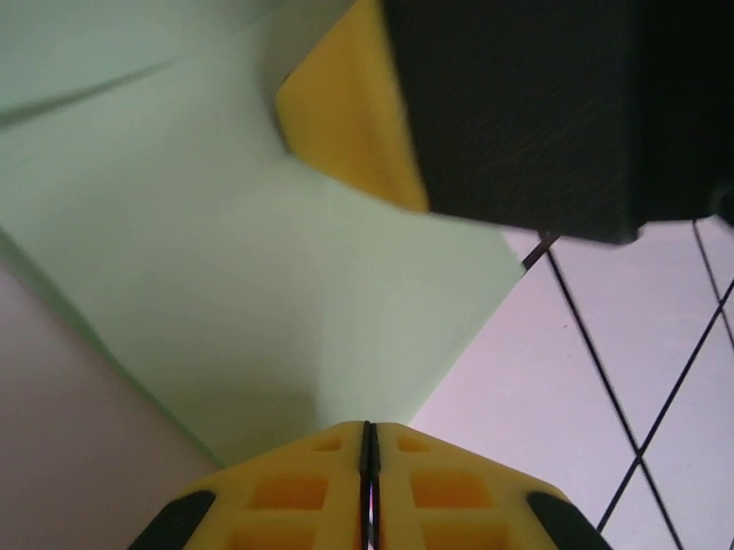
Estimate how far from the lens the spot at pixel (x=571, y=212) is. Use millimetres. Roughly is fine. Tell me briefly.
That's 71 millimeters.
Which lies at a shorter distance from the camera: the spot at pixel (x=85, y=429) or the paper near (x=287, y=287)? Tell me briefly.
The nearer one is the spot at pixel (x=85, y=429).
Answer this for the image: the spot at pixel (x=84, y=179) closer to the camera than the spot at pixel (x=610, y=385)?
yep
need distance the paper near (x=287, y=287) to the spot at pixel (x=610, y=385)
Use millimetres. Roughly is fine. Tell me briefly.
Close to 136 millimeters.
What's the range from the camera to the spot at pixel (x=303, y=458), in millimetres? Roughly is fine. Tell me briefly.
73 millimeters, roughly.
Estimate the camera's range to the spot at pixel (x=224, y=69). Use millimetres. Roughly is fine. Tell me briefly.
I'd say 94 millimeters.
